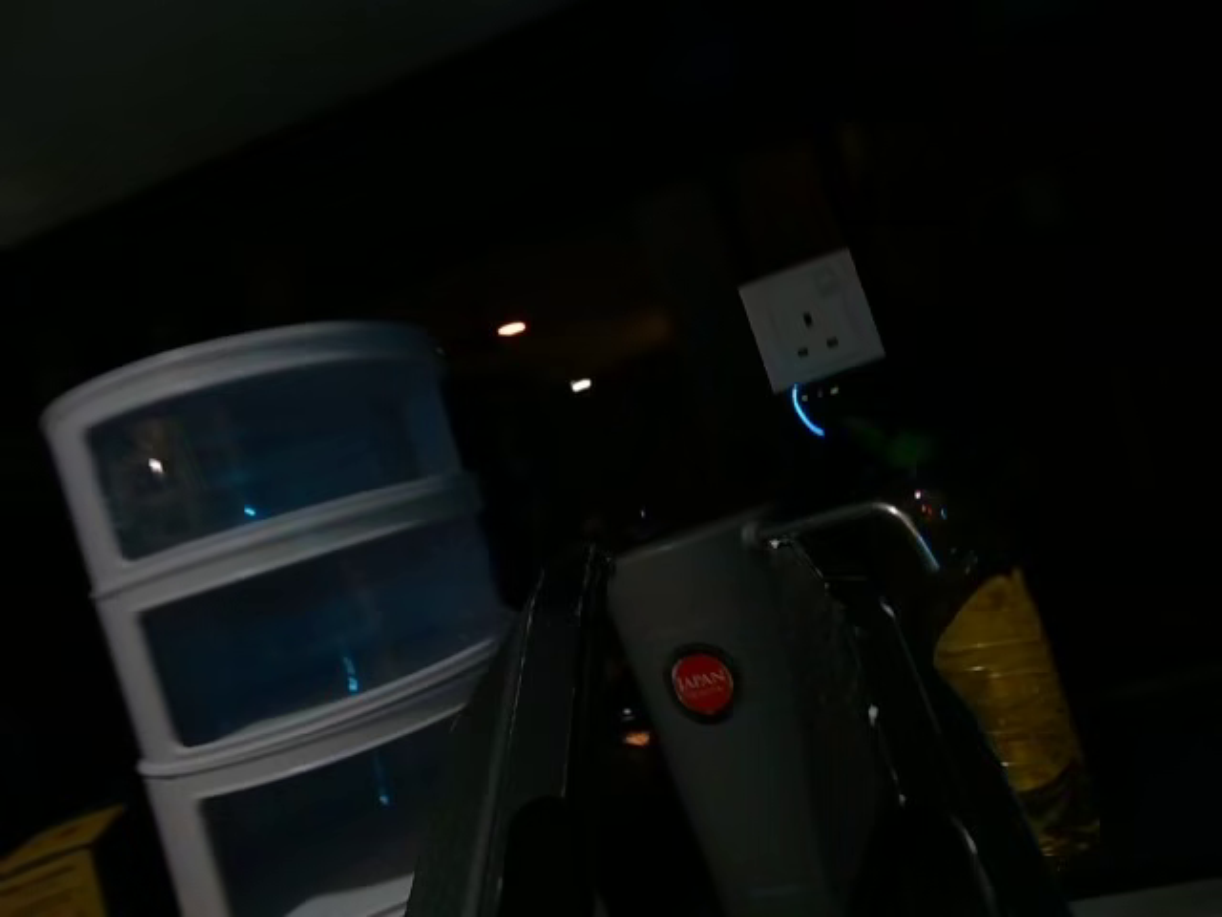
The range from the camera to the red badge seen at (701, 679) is 0.443 m.
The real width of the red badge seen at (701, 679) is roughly 0.039 m.
